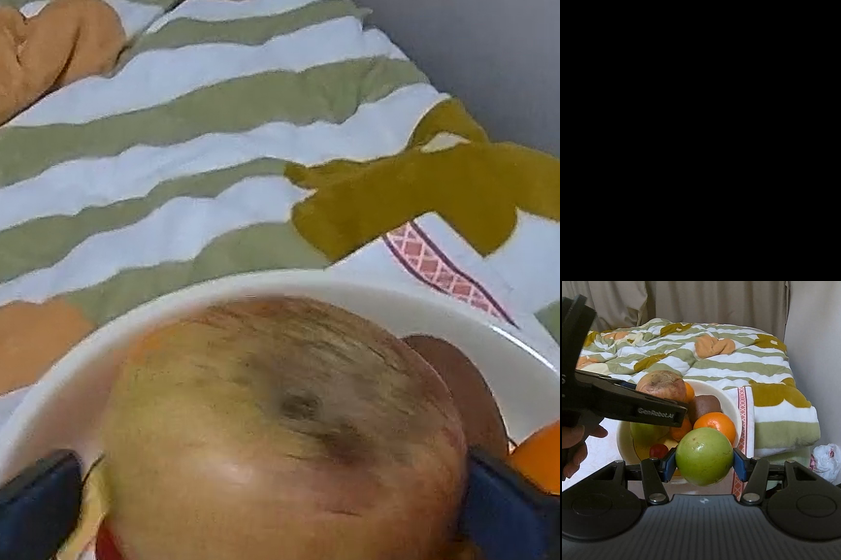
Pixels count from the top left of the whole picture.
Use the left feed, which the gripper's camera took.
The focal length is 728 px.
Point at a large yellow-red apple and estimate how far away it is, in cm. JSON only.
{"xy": [284, 464], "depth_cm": 10.9}
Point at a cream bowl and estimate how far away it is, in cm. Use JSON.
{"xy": [37, 407], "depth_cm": 19.9}
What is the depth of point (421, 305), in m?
0.237
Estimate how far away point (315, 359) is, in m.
0.123
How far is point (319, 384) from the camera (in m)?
0.119
